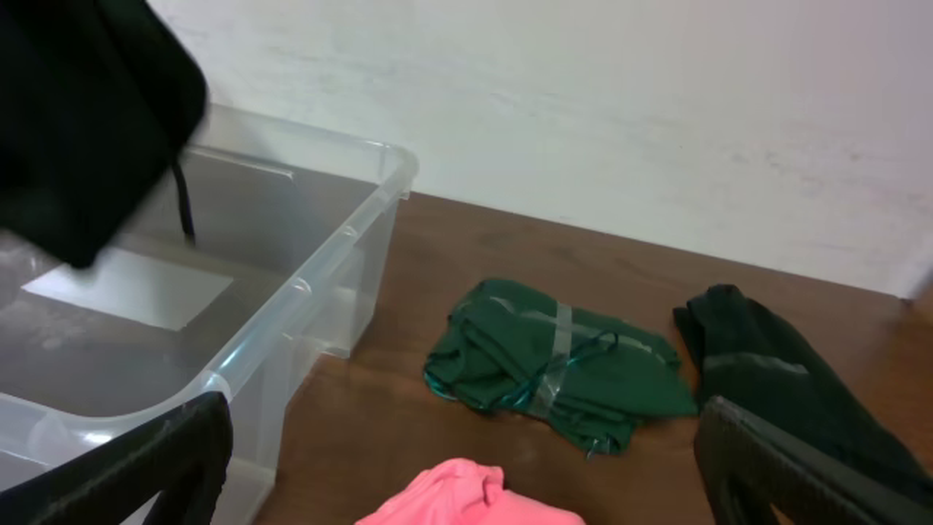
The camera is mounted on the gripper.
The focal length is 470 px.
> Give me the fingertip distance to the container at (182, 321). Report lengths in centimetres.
Estimated at 31.0cm.
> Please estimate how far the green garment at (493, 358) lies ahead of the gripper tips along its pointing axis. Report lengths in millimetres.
I'd say 187mm.
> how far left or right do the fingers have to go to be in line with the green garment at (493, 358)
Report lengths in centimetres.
Best guess: 2.0cm right.
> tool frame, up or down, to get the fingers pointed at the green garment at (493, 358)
It's down in the gripper's frame.
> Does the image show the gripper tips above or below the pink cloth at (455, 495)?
The gripper tips appear above the pink cloth at (455, 495) in the image.
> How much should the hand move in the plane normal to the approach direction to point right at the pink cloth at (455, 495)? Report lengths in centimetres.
You'd move 0.4cm left and 13.0cm down.
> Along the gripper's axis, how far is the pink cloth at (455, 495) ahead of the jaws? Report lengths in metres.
Still 0.091m.
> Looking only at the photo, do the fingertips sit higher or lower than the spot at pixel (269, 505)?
In the photo, the fingertips appear higher than the spot at pixel (269, 505).
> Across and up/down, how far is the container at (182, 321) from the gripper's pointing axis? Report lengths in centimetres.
The gripper should go 19.9cm left and 10.6cm down.
